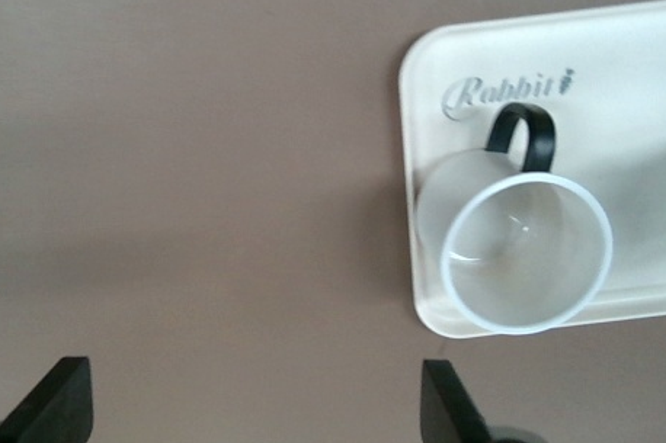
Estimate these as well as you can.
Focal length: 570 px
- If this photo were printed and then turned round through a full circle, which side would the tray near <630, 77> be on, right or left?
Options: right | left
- right
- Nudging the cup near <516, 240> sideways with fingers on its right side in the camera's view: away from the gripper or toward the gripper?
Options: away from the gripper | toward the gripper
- toward the gripper
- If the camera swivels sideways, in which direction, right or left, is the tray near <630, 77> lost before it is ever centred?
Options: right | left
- left
